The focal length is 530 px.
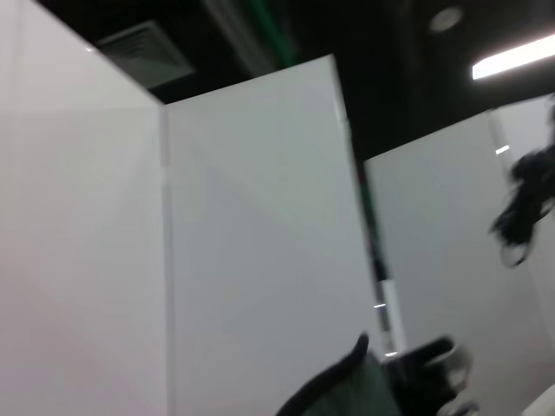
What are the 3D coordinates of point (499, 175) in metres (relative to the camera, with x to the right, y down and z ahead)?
(0.639, -0.101, 1.498)

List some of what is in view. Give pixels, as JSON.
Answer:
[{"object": "towel", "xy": [347, 393]}]

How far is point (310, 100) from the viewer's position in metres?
1.10

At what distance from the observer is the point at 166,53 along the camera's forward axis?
2974 millimetres

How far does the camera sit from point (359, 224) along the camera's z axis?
3.208ft

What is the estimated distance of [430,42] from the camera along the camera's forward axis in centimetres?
358.5

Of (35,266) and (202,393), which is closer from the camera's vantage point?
(35,266)

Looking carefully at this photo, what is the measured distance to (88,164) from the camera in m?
0.88

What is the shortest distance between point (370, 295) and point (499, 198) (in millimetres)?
737

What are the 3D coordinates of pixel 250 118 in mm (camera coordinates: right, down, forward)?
(-46, -198, 1120)

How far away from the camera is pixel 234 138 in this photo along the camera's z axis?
111.2 centimetres

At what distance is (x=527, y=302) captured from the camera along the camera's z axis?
1.36 metres

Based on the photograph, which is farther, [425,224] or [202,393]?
[425,224]

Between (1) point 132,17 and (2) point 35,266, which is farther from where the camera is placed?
(1) point 132,17

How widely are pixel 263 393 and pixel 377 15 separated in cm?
275.9

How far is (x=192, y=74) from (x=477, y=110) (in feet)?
6.97

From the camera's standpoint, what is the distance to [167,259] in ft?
3.38

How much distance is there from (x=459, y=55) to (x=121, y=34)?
2.31 m
